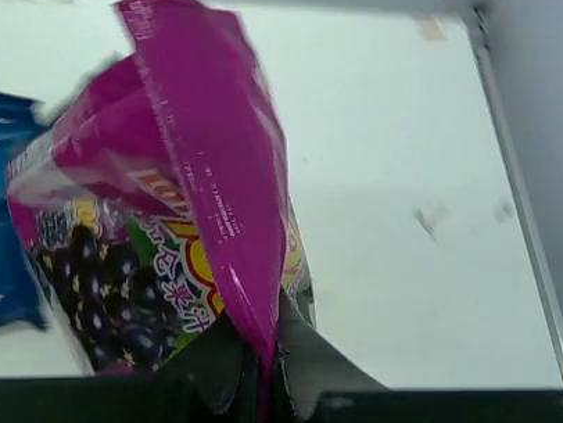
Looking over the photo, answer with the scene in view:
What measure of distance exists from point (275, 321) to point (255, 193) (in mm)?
24

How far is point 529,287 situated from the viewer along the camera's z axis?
50.8 centimetres

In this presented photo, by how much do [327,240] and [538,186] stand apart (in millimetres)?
261

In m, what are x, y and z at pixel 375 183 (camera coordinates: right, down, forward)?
(0.089, -0.026, 0.524)

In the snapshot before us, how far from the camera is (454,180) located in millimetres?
543

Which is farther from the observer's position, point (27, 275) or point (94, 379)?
point (27, 275)

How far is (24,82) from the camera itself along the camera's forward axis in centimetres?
50.7

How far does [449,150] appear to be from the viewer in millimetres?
558

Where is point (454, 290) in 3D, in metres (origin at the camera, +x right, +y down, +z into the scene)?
(0.154, 0.071, 0.492)

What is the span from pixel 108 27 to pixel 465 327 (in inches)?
17.75

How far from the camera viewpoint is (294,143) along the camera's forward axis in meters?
0.526

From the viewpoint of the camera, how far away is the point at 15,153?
411 millimetres

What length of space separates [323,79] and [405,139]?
10.4 centimetres

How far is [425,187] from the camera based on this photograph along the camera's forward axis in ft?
1.746

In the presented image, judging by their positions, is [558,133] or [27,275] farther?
[558,133]

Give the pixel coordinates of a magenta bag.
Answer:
[176, 219]

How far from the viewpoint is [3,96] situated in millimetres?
438

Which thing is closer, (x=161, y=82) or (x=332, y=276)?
(x=161, y=82)
